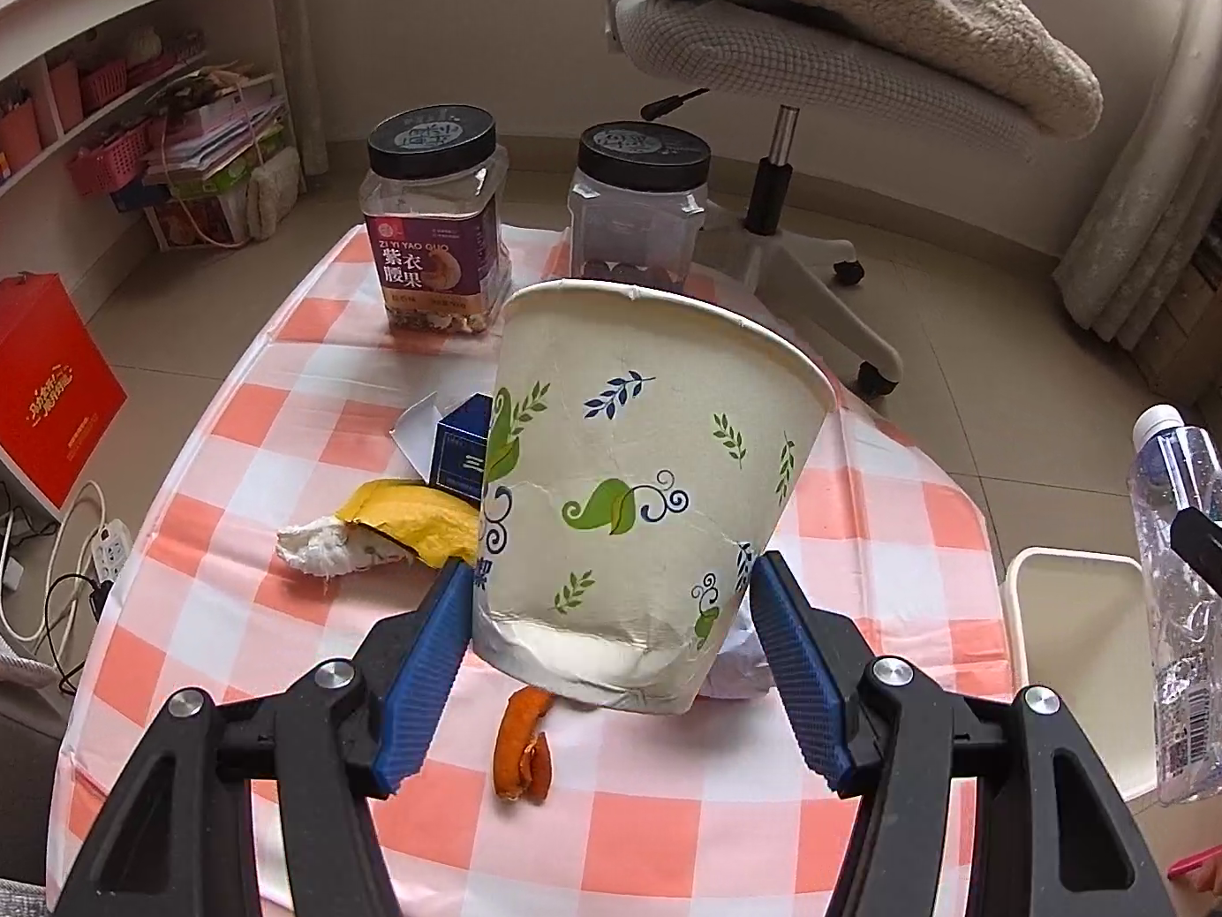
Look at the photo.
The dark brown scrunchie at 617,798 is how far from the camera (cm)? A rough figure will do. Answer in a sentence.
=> This image doesn't seem to have a dark brown scrunchie in it.
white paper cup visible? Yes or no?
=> yes
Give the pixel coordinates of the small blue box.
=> 462,448
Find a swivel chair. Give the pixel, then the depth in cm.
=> 802,68, 34 centimeters
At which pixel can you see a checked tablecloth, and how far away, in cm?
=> 625,837, 22 centimeters
